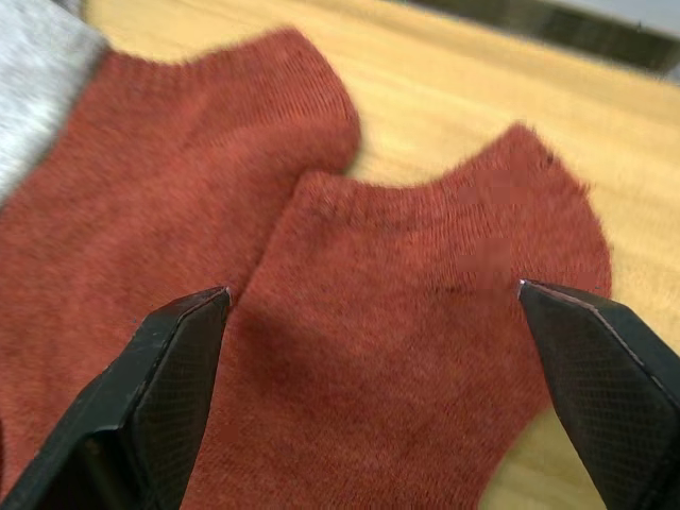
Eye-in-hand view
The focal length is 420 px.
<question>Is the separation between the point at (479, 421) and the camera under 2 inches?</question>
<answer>No</answer>
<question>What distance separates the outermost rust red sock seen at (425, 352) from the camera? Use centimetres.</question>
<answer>10.9 centimetres</answer>
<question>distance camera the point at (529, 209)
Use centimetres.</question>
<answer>13.0 centimetres</answer>
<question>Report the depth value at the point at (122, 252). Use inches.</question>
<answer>4.7 inches</answer>
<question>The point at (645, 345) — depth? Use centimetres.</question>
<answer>6.5 centimetres</answer>
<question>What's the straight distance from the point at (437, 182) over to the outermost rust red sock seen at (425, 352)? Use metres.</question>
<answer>0.055 metres</answer>
